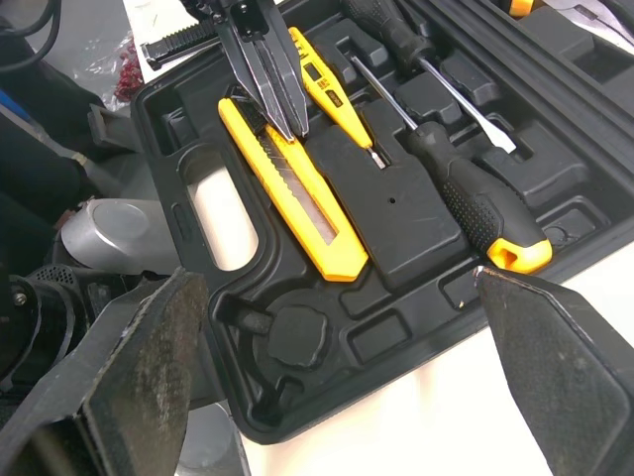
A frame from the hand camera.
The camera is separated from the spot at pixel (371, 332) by 16.6 cm.
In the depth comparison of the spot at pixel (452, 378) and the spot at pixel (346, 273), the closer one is the spot at pixel (452, 378).
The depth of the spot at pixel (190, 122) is 24.6 cm.
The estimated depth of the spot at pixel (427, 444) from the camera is 14.2 cm.
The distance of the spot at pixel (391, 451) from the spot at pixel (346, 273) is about 7.3 cm.
